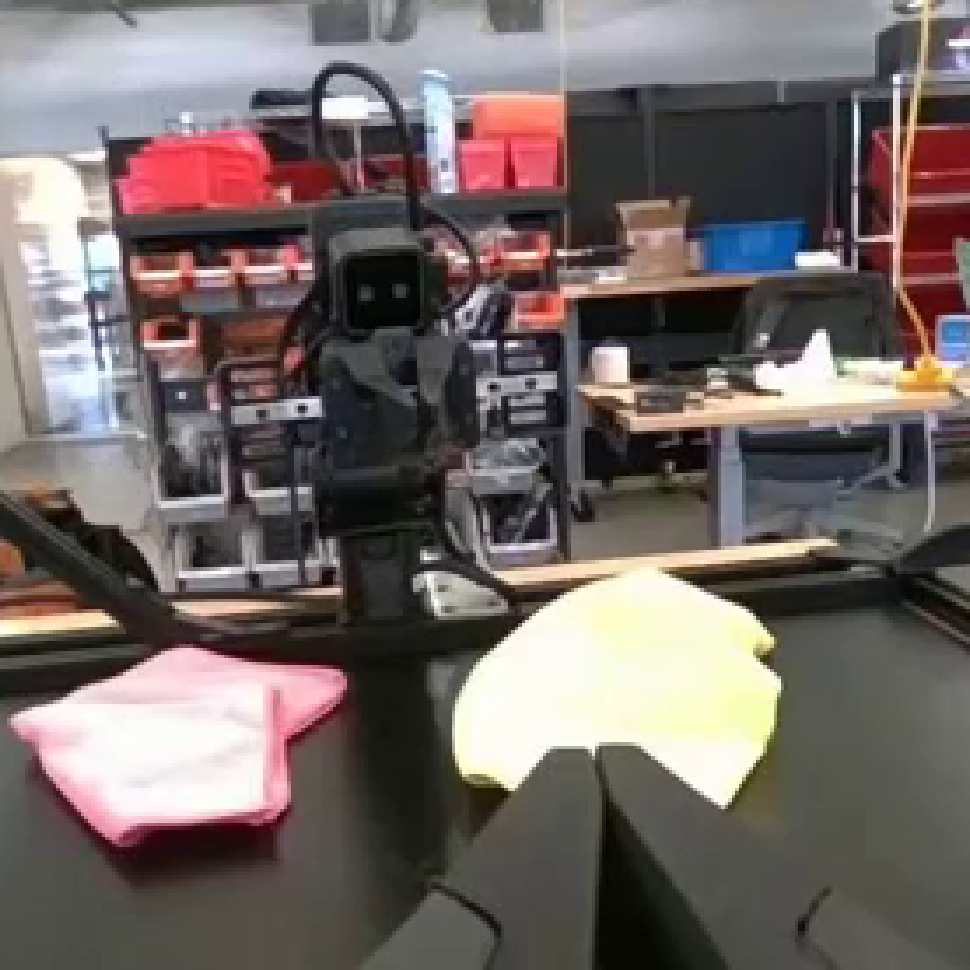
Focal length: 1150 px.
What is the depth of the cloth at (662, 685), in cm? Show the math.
Actual size ~ 15.5 cm
Edges: (474, 670), (778, 695)
Size in pixels = sqrt((778 - 474)**2 + (695 - 670)**2) = 305 px
Depth = focal length * actual size / size in pixels = 1150 * 15.5 / 305 = 58.4 cm
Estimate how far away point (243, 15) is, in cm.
440.0
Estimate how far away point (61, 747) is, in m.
0.58
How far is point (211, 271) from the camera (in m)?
2.57
